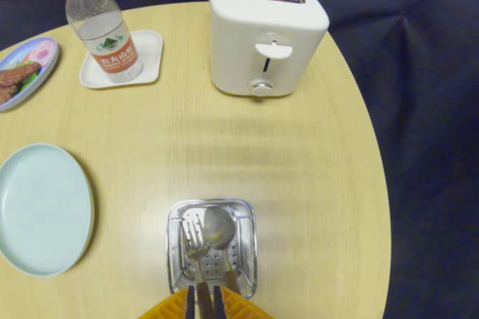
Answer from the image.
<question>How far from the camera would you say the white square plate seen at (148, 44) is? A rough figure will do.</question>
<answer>34 cm</answer>
